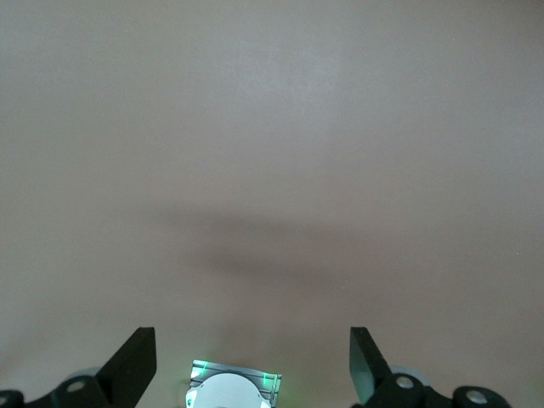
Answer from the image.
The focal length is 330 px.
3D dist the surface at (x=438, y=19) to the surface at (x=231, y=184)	46 centimeters
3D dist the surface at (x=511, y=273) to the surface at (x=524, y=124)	29 centimeters
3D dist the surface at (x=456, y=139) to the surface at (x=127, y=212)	63 centimeters
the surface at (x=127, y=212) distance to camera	64 centimeters
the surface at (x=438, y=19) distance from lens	55 centimeters
